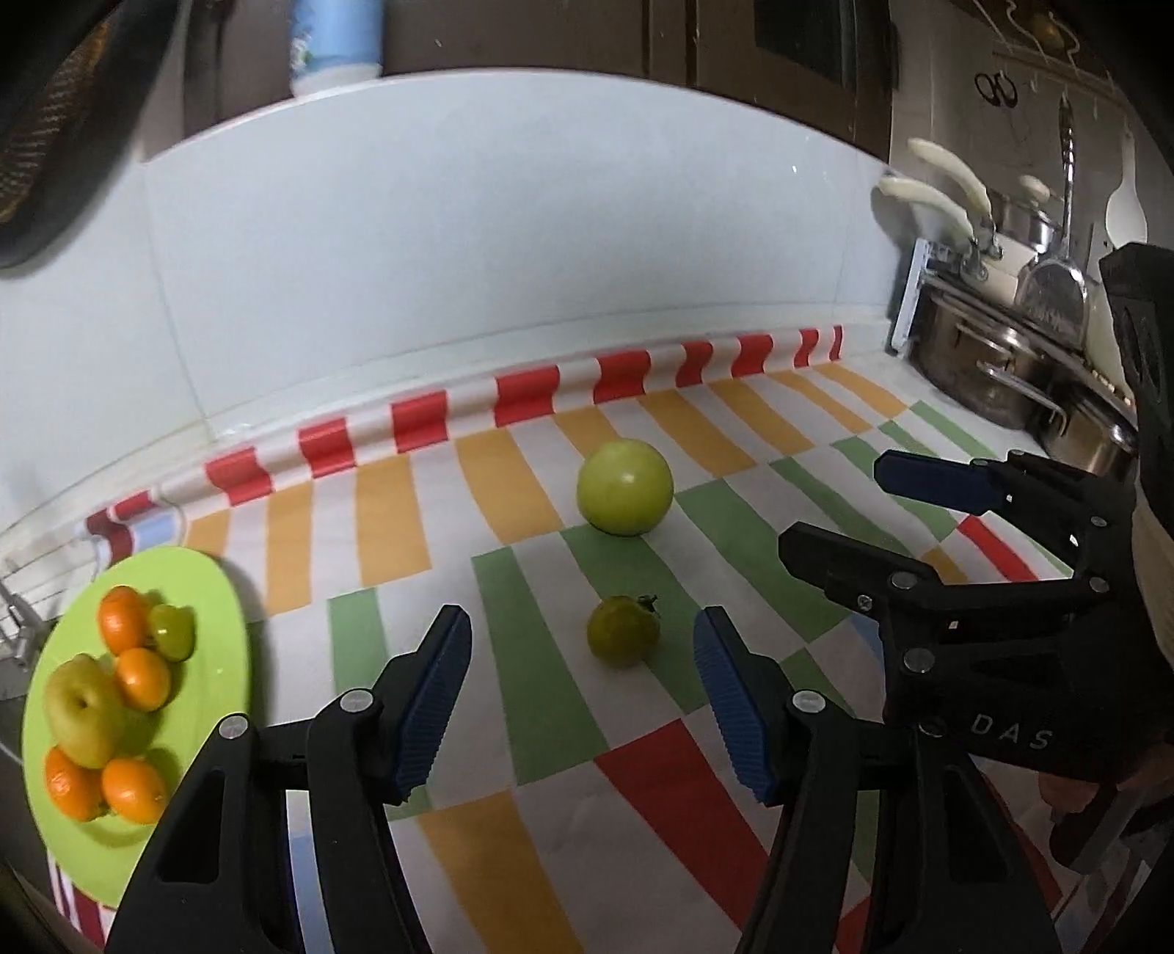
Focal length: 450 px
[request] Width across the small green tomato at x=622, y=629, please. No need to be exact.
[reply] Around 29 millimetres
[request] Estimate the camera's range to the large green apple at x=624, y=486. No need to be exact.
[reply] Around 216 millimetres
[request] I want to know how far the green plate at x=213, y=587 is from the camera. No need to be exact.
[reply] Around 174 millimetres
[request] Based on this photo, what's the distance between the green plate at x=213, y=587 and the small green tomato at x=622, y=629? No need to be exact.
[reply] Around 207 millimetres
